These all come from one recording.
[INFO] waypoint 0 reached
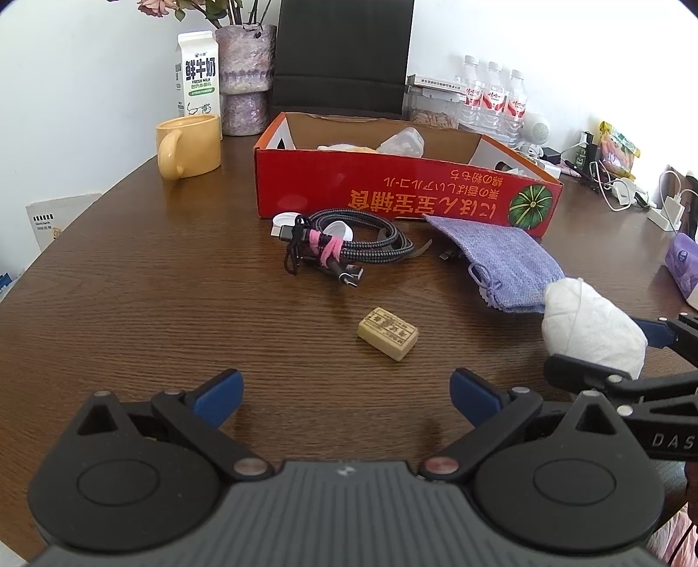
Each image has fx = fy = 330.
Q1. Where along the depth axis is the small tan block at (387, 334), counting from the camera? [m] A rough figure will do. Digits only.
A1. 0.19

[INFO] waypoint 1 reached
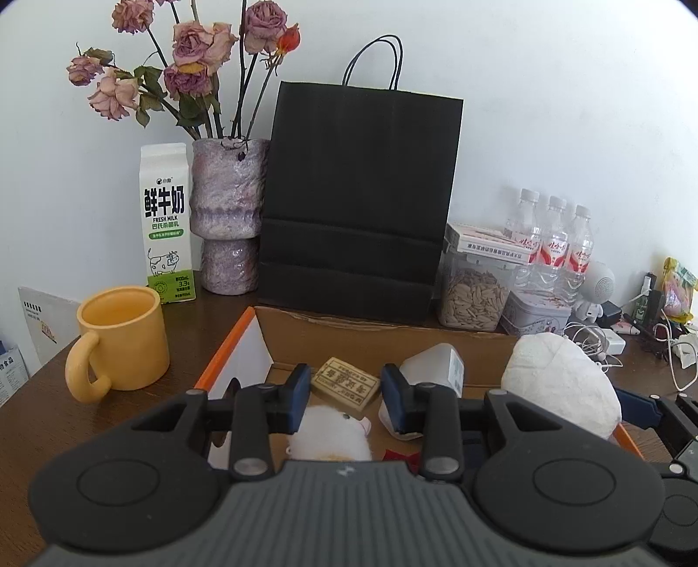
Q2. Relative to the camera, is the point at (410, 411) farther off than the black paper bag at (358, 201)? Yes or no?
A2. no

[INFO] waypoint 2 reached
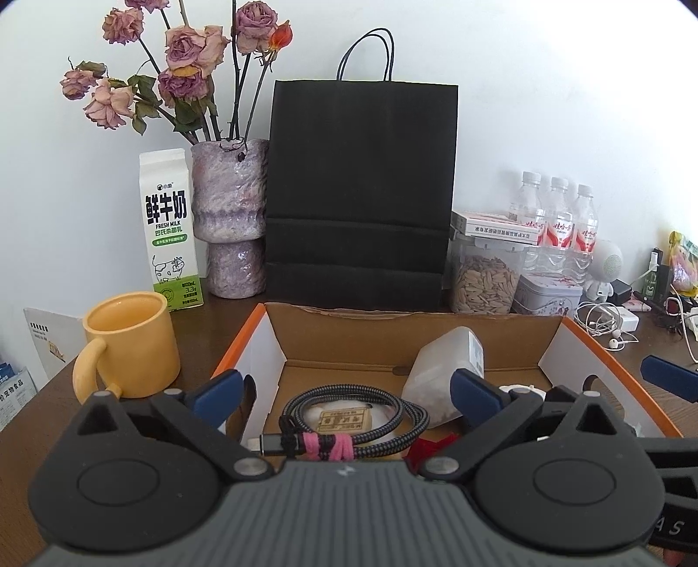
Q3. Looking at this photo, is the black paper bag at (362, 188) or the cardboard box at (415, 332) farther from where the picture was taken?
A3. black paper bag

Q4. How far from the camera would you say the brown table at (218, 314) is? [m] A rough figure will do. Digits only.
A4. 0.44

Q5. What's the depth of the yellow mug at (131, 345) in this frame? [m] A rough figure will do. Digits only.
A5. 0.24

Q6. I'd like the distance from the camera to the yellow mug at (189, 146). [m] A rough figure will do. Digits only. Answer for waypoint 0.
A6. 0.36

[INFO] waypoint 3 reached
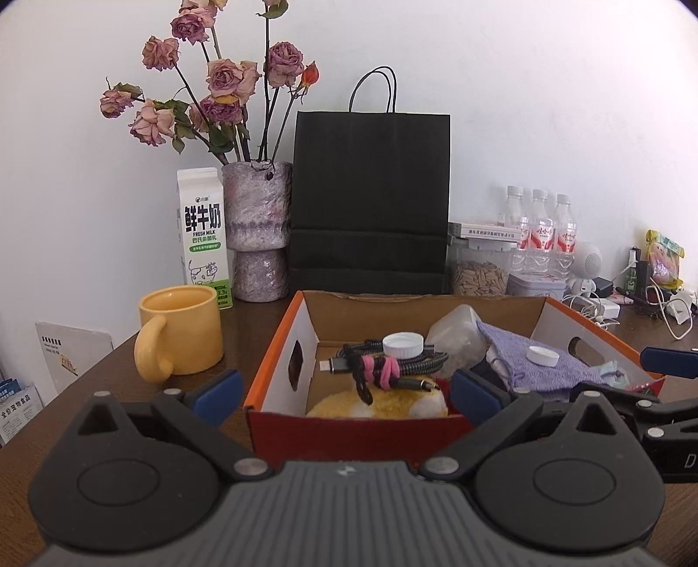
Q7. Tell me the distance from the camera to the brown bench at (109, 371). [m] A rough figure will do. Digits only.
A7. 0.30

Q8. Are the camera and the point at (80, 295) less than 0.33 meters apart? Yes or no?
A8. no

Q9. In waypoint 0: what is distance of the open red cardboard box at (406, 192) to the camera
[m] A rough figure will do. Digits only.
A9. 0.29

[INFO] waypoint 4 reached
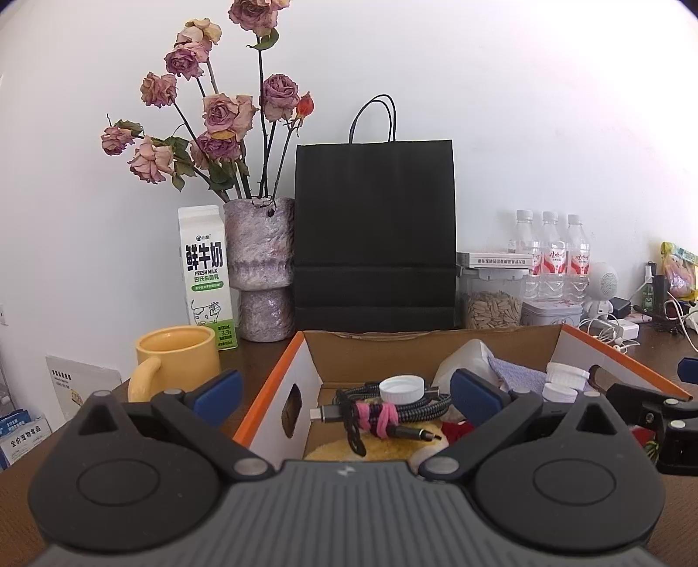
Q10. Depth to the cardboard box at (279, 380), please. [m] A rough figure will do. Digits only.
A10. 0.25

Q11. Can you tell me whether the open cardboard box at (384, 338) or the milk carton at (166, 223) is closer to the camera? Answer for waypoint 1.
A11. open cardboard box

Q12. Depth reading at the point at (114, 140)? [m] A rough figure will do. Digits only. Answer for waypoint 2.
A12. 0.50

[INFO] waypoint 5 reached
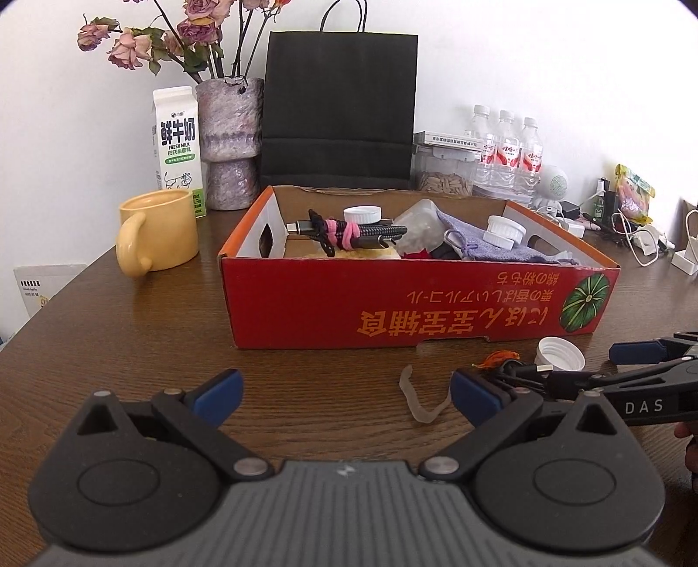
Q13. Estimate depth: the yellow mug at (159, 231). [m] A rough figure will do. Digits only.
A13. 0.31

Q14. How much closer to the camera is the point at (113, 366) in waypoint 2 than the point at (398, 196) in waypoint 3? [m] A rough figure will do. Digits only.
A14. 0.26

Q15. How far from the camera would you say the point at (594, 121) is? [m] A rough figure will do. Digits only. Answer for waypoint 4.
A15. 0.51

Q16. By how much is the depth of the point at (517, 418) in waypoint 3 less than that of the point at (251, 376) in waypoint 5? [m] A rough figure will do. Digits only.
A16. 0.12

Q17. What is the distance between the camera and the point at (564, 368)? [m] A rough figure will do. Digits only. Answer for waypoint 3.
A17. 0.22

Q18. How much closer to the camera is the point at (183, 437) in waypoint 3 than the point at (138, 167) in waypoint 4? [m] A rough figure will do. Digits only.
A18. 0.31

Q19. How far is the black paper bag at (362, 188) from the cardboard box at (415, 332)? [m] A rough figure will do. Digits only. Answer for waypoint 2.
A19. 0.21

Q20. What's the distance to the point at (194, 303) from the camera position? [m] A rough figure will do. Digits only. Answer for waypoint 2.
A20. 0.45

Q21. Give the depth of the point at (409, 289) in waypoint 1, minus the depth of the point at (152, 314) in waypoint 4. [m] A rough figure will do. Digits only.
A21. -0.21

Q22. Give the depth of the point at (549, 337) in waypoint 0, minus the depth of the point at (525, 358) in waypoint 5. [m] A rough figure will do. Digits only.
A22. -0.05

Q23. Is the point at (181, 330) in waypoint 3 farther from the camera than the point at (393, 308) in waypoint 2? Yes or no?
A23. no

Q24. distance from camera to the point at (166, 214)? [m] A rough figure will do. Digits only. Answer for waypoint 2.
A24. 0.39

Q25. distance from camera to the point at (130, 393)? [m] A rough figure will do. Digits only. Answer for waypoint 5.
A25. 0.17

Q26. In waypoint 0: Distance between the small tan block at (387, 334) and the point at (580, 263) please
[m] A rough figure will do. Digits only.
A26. 0.28

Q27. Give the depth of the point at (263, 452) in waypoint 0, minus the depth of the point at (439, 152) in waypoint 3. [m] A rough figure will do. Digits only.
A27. -0.33

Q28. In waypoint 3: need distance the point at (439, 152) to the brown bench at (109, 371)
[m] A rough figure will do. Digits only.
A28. 0.55

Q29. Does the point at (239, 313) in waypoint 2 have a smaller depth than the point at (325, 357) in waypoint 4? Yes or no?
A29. no

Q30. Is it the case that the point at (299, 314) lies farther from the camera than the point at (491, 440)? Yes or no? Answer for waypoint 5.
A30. yes

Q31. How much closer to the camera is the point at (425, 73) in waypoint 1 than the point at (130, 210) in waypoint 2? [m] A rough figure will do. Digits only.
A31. 0.12

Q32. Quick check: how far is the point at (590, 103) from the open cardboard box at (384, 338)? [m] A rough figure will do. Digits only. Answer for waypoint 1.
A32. 0.59

